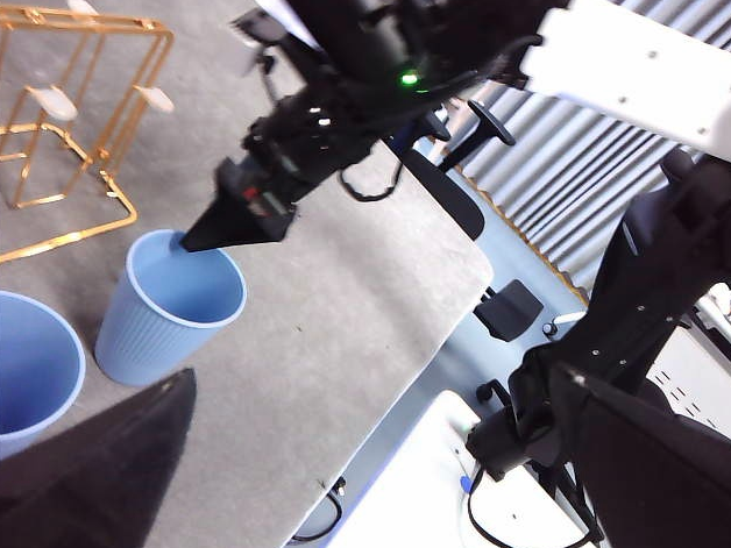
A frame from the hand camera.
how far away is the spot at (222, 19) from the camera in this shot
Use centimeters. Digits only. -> 91.4
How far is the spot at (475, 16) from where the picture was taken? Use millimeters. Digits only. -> 282
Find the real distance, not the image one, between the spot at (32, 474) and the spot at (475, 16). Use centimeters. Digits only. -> 28.3
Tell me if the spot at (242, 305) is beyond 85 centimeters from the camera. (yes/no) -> No
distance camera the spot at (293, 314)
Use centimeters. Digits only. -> 57.0
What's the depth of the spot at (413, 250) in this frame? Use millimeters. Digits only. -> 830
